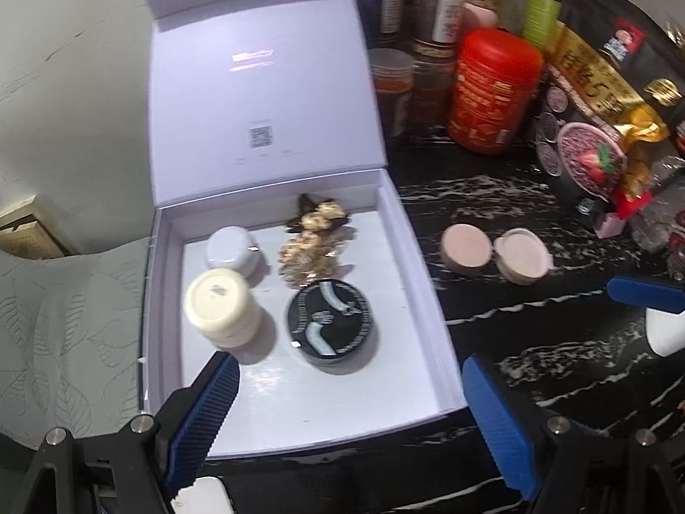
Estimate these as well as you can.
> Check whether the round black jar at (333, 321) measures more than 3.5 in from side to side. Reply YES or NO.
NO.
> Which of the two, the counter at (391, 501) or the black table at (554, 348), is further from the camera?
The black table.
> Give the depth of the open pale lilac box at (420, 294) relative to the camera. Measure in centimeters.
26.6 cm.
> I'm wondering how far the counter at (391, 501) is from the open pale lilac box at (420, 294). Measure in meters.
0.173 m.
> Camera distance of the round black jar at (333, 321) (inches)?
10.1 in.
